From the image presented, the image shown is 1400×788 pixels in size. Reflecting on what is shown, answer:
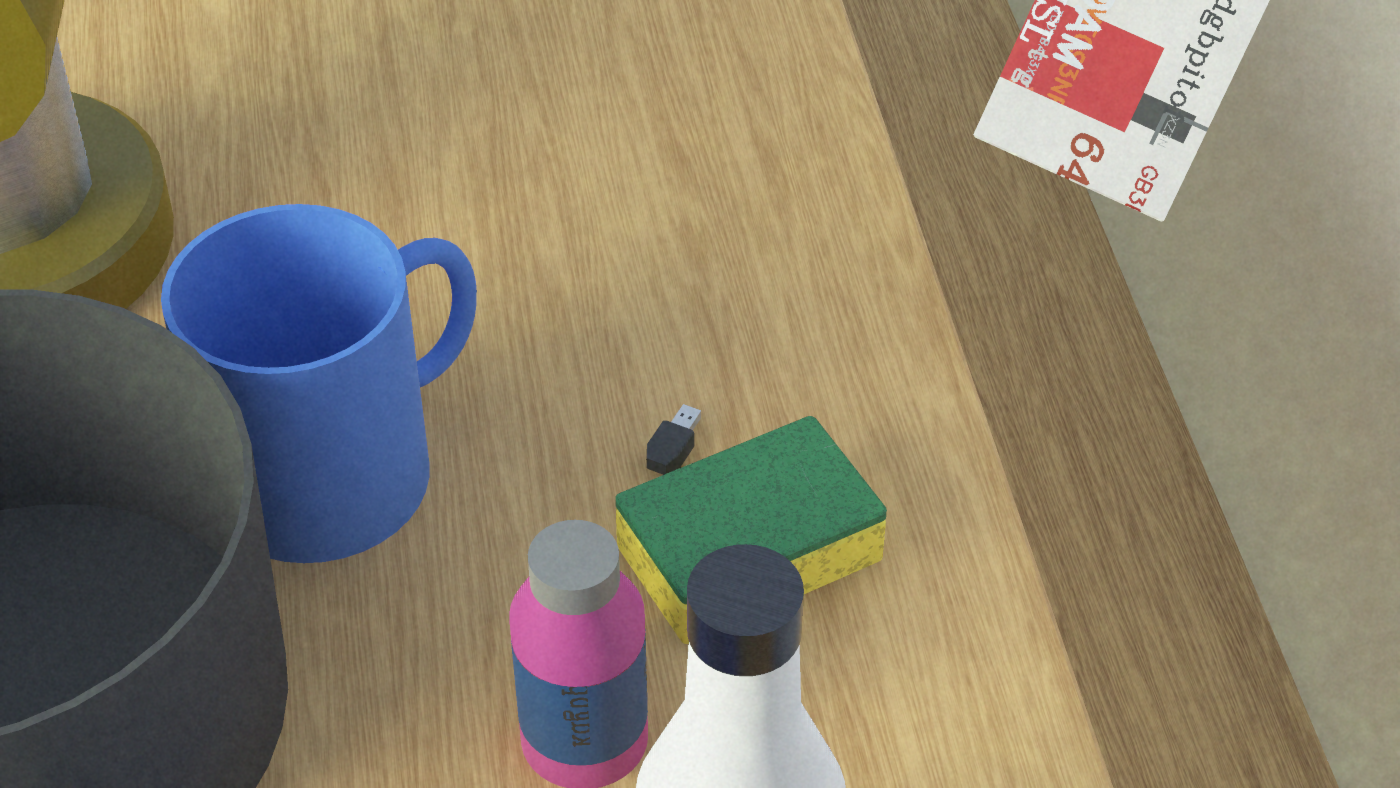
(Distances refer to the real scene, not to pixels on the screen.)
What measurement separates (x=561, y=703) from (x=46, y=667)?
8.05 inches

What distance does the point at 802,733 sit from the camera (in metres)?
0.649

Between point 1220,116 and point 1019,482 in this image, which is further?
point 1019,482

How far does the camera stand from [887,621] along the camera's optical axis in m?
0.895

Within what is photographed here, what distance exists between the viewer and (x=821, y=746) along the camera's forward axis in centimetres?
66.4

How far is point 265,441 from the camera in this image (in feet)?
2.835

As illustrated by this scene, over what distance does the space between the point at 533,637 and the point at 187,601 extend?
172 mm

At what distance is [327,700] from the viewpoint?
87.0cm

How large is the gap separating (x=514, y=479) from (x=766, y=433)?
0.104 meters

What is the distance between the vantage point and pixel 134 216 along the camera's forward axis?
99.6cm

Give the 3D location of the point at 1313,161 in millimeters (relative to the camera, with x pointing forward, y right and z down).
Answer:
(1480, 380, -144)

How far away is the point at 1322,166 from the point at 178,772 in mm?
916

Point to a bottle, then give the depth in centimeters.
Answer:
[579,659], 79.1 centimeters

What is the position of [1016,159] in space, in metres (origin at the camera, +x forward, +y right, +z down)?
(1.998, 0.265, -0.196)

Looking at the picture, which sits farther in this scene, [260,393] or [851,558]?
[851,558]

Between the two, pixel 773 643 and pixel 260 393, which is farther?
pixel 260 393

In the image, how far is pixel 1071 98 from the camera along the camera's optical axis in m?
0.933

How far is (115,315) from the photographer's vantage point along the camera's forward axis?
84.5cm

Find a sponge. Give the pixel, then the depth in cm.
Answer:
(752,504), 89.4 cm
